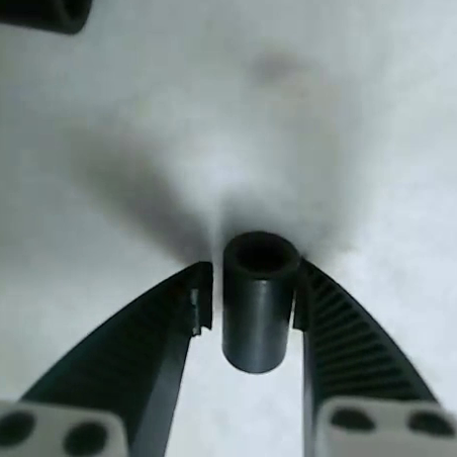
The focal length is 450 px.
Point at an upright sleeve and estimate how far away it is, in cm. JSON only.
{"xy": [260, 316], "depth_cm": 12.8}
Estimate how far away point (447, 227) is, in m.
0.135
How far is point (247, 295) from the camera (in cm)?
12.5
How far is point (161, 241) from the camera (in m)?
0.149
